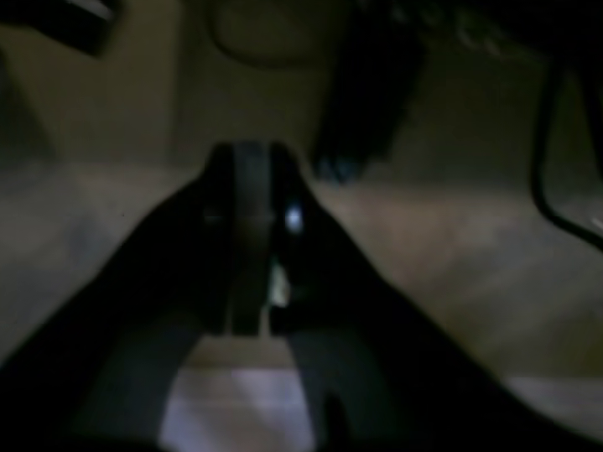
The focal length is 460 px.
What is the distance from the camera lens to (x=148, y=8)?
644 millimetres

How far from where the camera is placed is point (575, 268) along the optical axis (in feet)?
3.49

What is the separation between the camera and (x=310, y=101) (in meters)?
0.77

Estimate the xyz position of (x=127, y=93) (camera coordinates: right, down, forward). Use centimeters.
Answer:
(-28.8, -21.9, 71.0)

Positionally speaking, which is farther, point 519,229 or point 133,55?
point 519,229

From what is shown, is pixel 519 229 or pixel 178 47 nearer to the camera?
pixel 178 47

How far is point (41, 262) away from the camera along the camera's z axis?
0.88 meters

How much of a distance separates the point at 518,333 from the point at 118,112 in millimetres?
1026

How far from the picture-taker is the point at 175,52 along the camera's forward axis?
2.252ft

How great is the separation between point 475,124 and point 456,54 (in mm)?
135

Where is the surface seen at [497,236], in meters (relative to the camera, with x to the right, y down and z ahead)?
(0.390, 0.020, 0.985)

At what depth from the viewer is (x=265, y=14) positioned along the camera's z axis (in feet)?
2.23

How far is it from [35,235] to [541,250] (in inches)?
40.61

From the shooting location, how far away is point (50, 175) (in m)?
0.77

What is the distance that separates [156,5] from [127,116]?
18.8cm

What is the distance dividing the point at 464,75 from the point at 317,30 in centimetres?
25.5

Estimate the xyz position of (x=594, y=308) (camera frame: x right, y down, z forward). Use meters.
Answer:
(0.659, 0.184, 1.144)

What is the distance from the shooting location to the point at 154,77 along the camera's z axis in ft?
2.31

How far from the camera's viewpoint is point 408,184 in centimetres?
88.4

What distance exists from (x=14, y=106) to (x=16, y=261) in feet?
1.14
